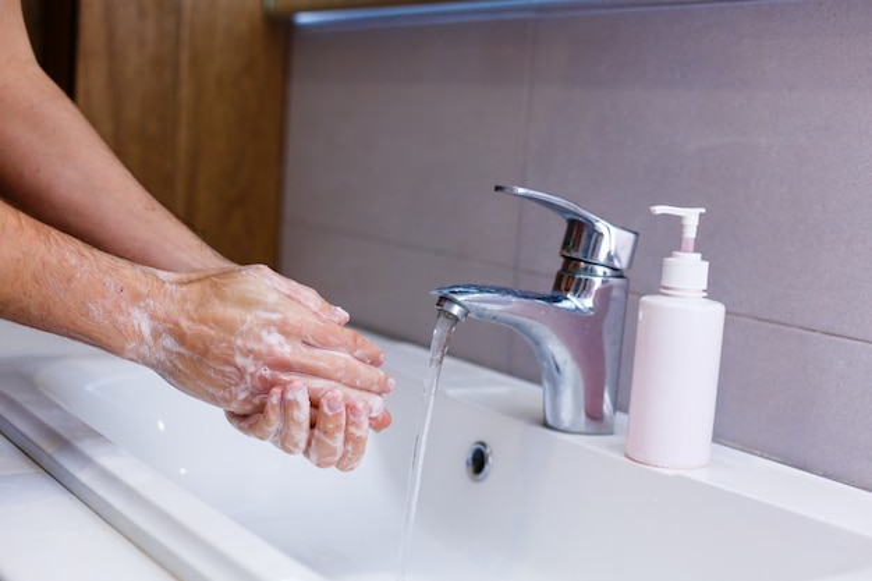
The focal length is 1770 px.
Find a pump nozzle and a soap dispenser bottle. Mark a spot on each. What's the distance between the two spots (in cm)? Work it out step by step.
Pump nozzle: at (686, 223), depth: about 114.4 cm
Soap dispenser bottle: at (676, 360), depth: about 114.1 cm
Offset across the image: about 8.8 cm
Depth offset = 114.4 - 114.1 = 0.3 cm
Distance = sqrt(offset across the image^2 + depth offset^2) = sqrt(8.8^2 + 0.3^2) = 8.8 cm
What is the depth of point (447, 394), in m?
1.34
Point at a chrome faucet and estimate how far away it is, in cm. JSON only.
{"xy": [566, 316], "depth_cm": 120.3}
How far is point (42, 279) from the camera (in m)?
1.07
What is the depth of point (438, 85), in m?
1.51
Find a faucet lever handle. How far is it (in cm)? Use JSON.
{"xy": [584, 231], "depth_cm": 119.4}
